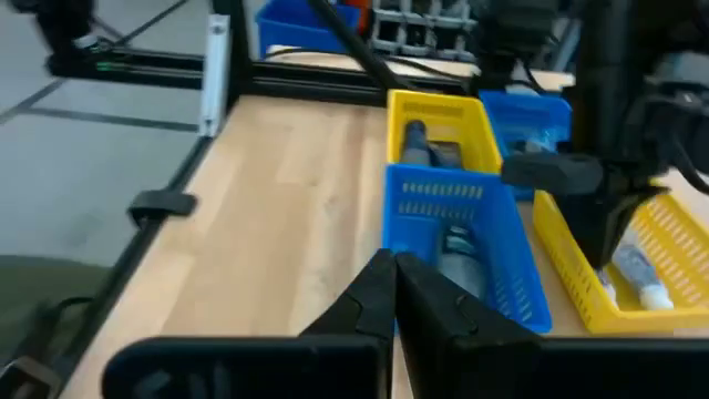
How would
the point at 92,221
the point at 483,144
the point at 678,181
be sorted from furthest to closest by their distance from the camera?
the point at 92,221, the point at 678,181, the point at 483,144

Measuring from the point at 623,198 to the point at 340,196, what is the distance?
239 mm

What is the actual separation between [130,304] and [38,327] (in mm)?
55

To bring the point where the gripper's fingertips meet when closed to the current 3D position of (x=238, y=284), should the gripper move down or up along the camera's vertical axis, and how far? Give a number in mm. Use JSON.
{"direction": "down", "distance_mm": 49}

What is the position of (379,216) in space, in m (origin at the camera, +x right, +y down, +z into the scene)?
(0.024, 0.015, 0.360)

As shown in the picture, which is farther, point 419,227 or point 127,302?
point 419,227

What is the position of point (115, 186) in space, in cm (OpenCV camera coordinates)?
(-99.0, -6.1, 147.1)

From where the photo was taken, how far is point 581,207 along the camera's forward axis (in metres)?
0.270

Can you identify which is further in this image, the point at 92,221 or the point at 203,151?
the point at 92,221

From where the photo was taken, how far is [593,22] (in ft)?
0.753

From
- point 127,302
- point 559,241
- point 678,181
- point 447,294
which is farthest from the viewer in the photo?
point 678,181

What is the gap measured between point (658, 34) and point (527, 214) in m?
0.202

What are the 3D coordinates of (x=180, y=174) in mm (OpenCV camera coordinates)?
(-187, -29, 382)

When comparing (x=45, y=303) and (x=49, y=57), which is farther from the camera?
(x=49, y=57)

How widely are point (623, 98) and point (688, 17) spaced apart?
51mm

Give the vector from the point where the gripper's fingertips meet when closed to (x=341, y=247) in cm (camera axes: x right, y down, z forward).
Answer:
(-2.3, 2.3, 21.8)

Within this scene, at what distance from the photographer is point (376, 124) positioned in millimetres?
478

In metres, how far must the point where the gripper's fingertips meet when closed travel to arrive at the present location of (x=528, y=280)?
0.194

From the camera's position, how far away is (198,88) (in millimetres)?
506

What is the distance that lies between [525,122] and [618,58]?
9.97 inches

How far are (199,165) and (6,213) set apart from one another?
1.459 meters

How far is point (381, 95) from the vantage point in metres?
0.502

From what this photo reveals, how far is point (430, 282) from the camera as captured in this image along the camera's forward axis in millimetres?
81

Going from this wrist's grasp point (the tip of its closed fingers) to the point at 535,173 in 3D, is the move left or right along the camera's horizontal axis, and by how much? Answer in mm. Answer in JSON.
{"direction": "right", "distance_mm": 99}

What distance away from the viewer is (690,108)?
21.3 cm

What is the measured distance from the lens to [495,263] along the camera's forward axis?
11.93 inches

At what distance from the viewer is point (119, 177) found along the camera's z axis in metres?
1.510
